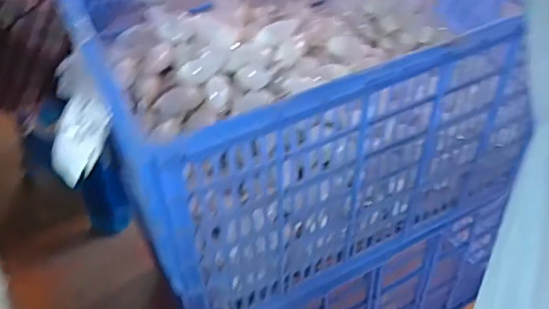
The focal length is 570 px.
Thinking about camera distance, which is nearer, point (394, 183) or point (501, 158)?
point (394, 183)

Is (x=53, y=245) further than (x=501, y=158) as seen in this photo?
Yes

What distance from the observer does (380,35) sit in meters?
1.046

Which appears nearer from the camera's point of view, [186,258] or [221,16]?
[186,258]

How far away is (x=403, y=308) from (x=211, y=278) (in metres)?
0.582

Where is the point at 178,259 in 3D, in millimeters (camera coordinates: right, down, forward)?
(-118, 128, 712)

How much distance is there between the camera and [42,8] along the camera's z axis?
104.6 cm

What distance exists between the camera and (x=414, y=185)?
0.861 metres

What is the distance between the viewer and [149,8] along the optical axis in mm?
926

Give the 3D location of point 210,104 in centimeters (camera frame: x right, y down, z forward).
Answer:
(-9.2, -7.1, 80.6)

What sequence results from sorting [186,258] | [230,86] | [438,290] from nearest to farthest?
[186,258] → [230,86] → [438,290]

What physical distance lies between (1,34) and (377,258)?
804mm

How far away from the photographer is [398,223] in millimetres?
954

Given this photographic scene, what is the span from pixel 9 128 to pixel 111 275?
547 mm

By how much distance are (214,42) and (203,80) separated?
0.247 feet

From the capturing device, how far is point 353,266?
0.944 meters

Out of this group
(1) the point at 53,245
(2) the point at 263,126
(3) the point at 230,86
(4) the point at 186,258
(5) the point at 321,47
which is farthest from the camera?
(1) the point at 53,245

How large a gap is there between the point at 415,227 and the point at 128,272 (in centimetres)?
75.9

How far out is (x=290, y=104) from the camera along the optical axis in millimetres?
611

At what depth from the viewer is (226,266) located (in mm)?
758

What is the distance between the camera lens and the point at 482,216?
3.619 ft

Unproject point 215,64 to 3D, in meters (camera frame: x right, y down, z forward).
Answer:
(-0.086, -0.130, 0.821)

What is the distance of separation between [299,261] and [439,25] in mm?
504
